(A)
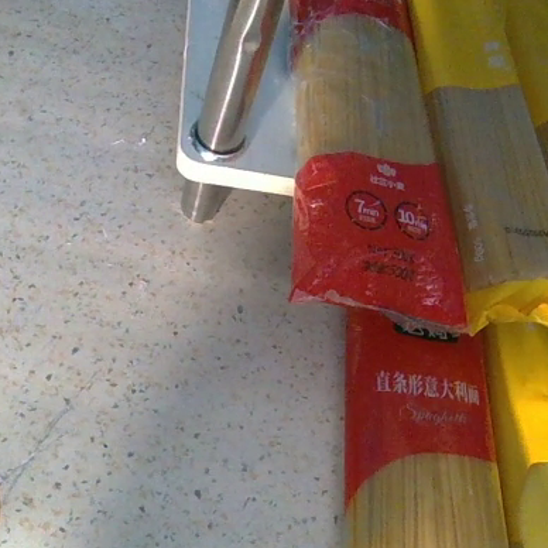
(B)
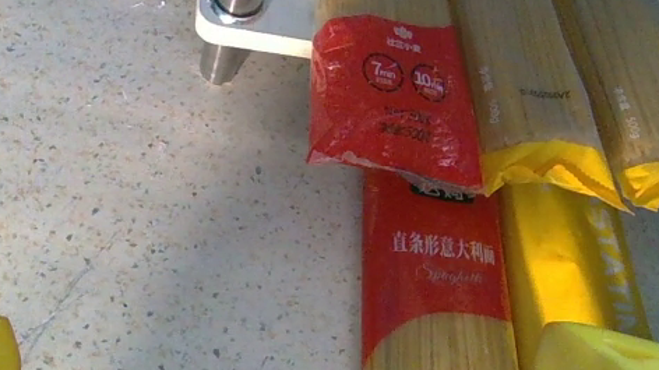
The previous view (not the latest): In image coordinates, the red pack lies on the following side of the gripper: right.
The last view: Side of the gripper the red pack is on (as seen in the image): right
